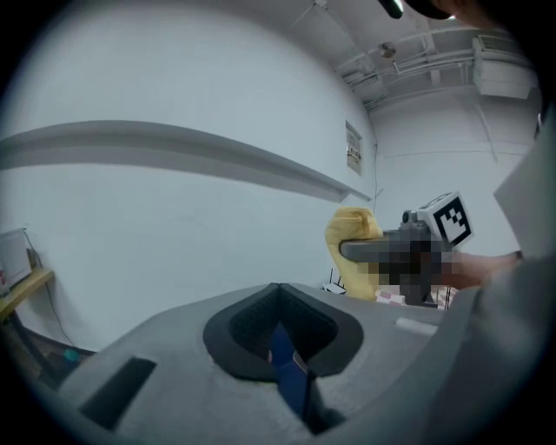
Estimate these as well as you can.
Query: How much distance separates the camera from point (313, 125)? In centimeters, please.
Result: 79.1 cm
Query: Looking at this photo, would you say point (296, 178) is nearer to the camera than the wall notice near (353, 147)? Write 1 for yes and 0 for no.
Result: 1
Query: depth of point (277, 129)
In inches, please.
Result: 25.2 in
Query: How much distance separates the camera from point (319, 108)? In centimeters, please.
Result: 81.5 cm
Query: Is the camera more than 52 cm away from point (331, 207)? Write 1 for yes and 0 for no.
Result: 1
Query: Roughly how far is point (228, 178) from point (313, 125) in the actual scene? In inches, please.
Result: 27.3 in
